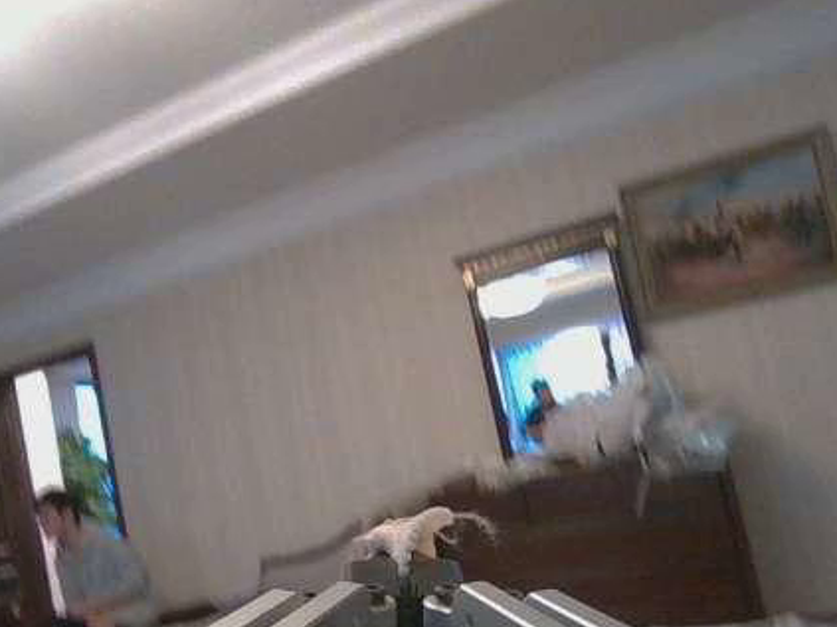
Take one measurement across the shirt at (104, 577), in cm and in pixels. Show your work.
Physical size ~ 54.1 cm
Edges: (58, 553), (153, 603)
Size in the image = sqrt((153 - 58)**2 + (603 - 553)**2) = 107 px
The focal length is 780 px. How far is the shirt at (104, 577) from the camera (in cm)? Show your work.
Depth = focal length * physical size / size in the image = 780 * 54.1 / 107 = 394.4 cm
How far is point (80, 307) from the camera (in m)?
4.81
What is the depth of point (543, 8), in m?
2.74
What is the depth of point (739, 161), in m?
3.21
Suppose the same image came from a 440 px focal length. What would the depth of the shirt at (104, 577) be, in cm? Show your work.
Depth = focal length * physical size / size in the image = 440 * 54.1 / 107 = 222.5 cm
